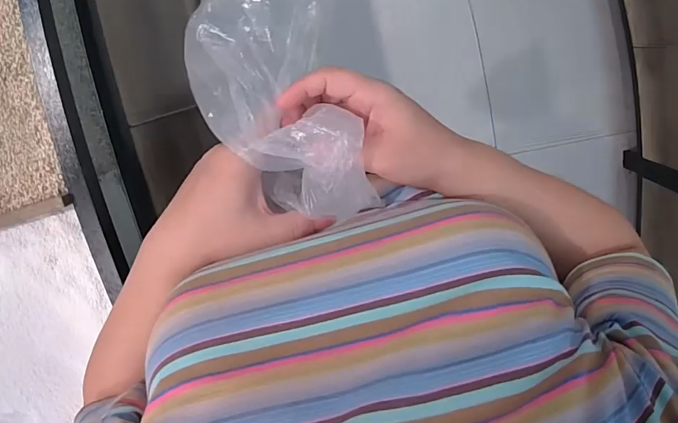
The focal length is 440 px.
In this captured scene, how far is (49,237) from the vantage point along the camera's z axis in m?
0.477

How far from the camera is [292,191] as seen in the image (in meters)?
0.317

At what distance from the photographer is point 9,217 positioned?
43.7 cm

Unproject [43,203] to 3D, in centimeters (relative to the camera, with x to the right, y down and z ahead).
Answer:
(-36.0, -1.1, 44.9)

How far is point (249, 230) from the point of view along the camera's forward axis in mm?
295

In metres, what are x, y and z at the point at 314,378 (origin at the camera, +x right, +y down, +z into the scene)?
(-0.010, 0.079, 0.198)

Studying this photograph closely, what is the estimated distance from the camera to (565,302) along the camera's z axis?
0.744ft

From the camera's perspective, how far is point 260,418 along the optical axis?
0.188 metres

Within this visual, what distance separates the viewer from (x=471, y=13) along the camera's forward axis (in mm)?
1181

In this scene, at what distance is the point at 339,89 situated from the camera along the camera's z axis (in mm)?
286

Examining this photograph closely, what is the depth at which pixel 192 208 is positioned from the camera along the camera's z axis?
0.966ft

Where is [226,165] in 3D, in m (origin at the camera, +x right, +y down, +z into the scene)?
(-0.076, -0.032, 0.293)
